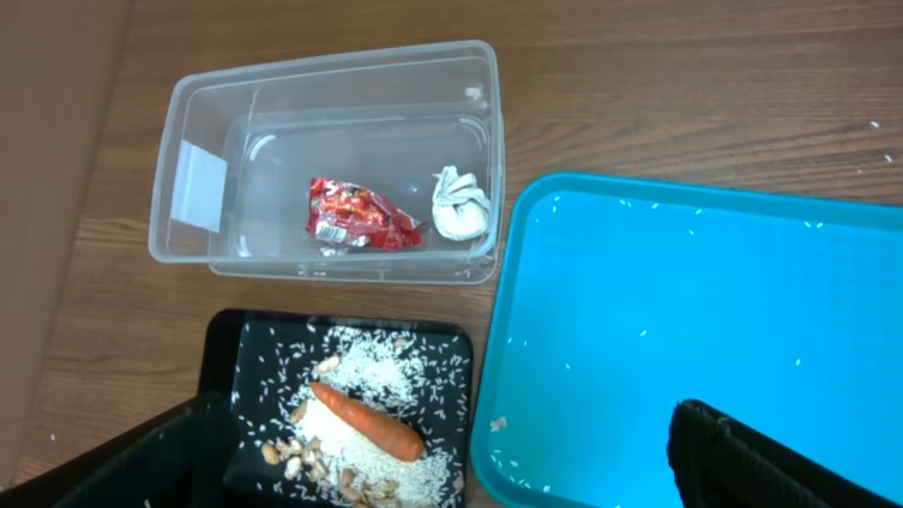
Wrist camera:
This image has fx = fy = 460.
Input: Tell me whether the jaws would still fall short of the teal tray @ <713, 295> once pushed 0.4 m along their axis.
Output: no
Input: left or right of the gripper, the teal tray @ <713, 295>? Tell me briefly.
Output: Right, I think.
